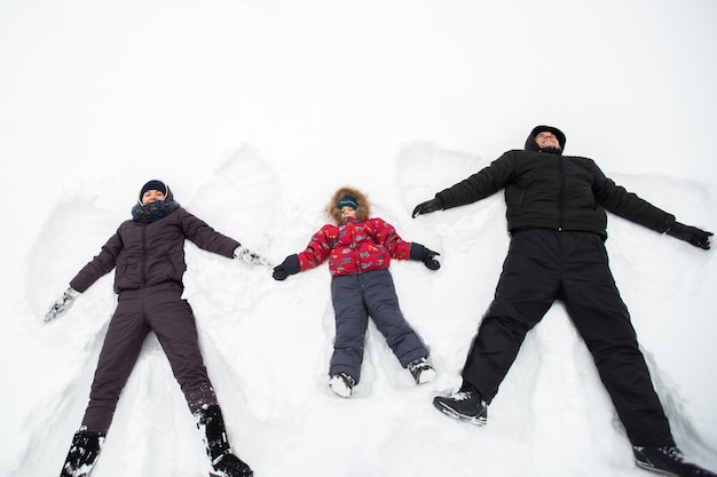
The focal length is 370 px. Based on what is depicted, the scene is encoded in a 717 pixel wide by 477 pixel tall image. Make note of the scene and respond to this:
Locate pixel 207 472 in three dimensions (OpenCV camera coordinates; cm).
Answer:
(-89, 138, 221)

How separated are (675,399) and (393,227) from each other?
206cm

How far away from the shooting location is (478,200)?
10.0 feet

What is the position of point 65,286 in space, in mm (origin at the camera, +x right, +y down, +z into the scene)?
(-2309, 380, 2959)

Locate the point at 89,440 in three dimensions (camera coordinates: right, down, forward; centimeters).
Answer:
(-158, 120, 221)

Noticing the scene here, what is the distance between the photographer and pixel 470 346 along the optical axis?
8.20 ft

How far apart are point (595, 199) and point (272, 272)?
101 inches

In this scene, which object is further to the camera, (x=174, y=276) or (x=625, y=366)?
(x=174, y=276)

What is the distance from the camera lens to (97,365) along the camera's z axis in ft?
8.02

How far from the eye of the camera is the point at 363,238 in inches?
111

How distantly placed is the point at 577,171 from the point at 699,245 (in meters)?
1.01

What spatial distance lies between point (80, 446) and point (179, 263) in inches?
48.8

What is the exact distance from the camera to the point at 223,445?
216 cm

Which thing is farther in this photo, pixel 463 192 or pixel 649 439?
pixel 463 192

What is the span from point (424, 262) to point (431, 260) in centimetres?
6

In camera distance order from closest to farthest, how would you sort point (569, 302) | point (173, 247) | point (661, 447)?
1. point (661, 447)
2. point (569, 302)
3. point (173, 247)

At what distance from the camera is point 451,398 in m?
2.21

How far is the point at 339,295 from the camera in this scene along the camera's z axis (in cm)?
264

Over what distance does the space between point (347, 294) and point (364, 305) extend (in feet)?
0.47

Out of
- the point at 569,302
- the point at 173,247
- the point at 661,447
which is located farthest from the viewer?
the point at 173,247

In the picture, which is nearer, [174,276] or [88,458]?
[88,458]

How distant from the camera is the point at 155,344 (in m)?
2.66

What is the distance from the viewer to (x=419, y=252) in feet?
9.12
